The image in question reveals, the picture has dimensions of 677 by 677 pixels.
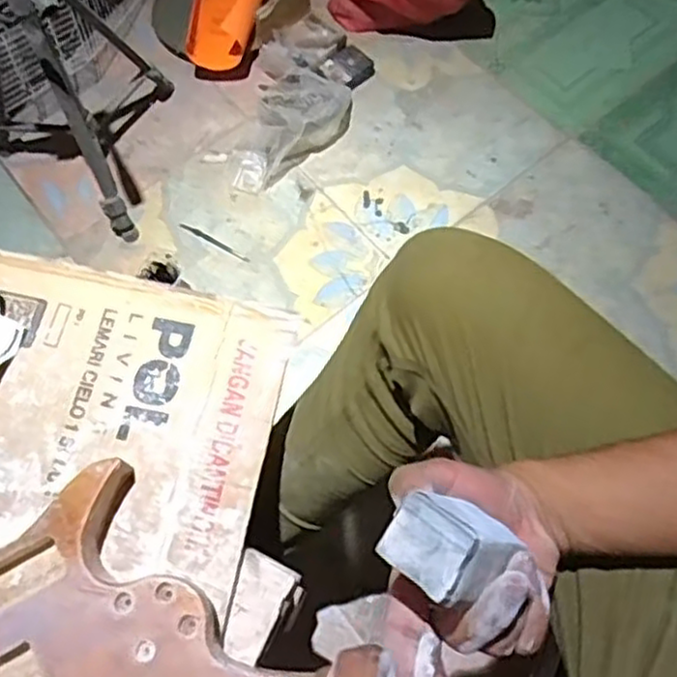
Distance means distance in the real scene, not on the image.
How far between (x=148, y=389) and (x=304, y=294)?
1.763 ft

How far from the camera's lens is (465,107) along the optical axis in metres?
1.265

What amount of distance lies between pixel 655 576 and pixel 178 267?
0.855 metres

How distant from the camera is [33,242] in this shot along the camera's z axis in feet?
3.927

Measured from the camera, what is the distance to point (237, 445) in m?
0.625

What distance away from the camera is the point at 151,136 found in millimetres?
1244

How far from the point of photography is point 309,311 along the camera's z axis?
1128mm

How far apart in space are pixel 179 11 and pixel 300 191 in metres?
0.480

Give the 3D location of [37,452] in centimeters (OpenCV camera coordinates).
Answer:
(-26.3, 9.9, 62.2)

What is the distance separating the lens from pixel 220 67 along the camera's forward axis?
126.0 cm

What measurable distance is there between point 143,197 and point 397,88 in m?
0.494

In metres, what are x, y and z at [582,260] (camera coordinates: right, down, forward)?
(0.384, -0.124, 1.159)

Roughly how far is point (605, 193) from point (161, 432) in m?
0.865

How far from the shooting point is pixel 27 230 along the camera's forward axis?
3.929 ft

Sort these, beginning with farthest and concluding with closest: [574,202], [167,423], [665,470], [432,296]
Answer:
[574,202], [167,423], [432,296], [665,470]

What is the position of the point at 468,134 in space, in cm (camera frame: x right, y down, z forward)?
(22.5, -35.4, 124.7)

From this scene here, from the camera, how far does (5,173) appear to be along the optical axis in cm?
121.8

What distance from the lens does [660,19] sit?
1317mm

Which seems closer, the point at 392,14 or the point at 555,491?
the point at 555,491

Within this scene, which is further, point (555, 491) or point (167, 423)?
point (167, 423)

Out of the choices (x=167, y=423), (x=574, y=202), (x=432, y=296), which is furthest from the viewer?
(x=574, y=202)

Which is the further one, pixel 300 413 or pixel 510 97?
pixel 510 97

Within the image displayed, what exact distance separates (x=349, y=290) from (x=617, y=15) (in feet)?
2.417
